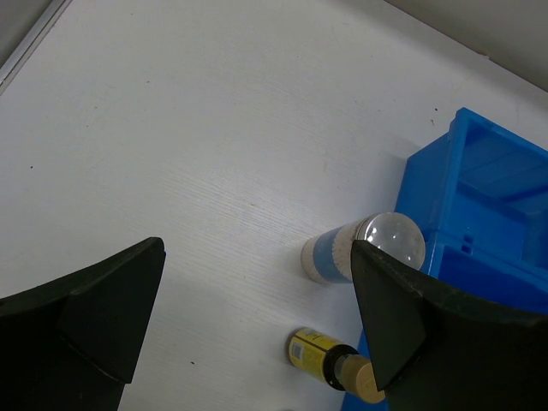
Looking at this photo, what's the depth of the point at <64, 69>? -> ~15.4 inches
Is the point at <328, 222> less than 36 inches away from where the picture was taken? -> Yes
Find the distance between the point at <533, 122> and the camera. -> ~21.8 inches
Who's farther from the camera here, the point at <453, 36> or the point at <295, 243>? -> The point at <453, 36>
Does the point at <385, 128> lie farther from the camera than the point at <33, 265>? -> Yes
